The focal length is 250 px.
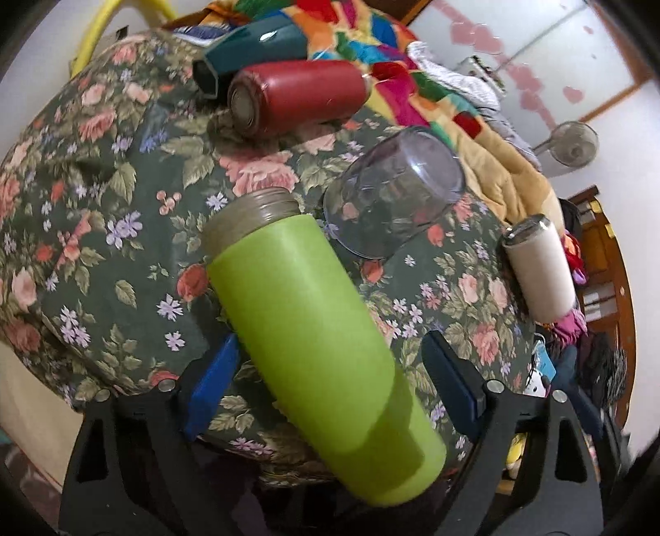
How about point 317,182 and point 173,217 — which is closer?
point 173,217

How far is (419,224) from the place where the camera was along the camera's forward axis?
0.477 ft

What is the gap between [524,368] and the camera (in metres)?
0.259

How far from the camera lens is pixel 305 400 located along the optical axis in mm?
95

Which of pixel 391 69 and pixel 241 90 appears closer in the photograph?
pixel 241 90

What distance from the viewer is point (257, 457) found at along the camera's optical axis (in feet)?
0.408

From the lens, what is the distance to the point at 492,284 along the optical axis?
256 mm

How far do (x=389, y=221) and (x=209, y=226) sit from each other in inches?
3.90

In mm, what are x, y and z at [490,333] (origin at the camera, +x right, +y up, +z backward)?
(178, -75, -236)

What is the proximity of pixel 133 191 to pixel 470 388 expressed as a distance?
20.9cm

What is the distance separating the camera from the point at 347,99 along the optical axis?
177mm

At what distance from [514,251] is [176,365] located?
355 mm

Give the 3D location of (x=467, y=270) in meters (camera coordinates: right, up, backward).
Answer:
(0.143, -0.005, -0.239)

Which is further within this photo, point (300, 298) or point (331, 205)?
point (331, 205)

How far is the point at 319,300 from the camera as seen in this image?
0.321ft

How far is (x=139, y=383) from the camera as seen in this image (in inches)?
4.00

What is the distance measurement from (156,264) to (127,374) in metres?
0.069

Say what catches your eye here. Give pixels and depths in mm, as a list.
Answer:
- dark teal cup [252,54]: 136 mm
